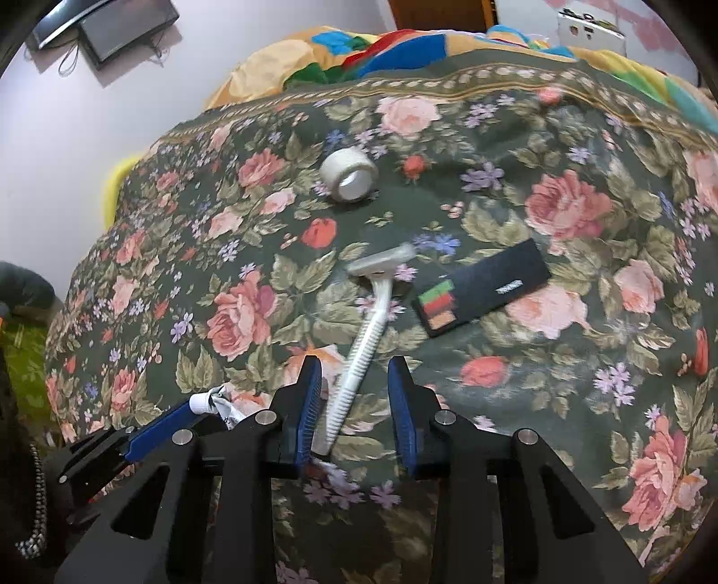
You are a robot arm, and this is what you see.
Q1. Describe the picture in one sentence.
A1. A black gripper with blue fingertips is poised over a floral cloth holding a white razor, a white ring-shaped roll and a dark rectangular item, with a colourful fabric behind them.

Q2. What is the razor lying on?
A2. The razor is lying on a dark green floral cloth.

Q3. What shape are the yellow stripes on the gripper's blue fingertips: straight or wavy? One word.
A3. Neither.

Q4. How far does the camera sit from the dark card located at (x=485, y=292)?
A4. Roughly 0.123 m.

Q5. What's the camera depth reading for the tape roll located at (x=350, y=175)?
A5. Roughly 0.176 m.

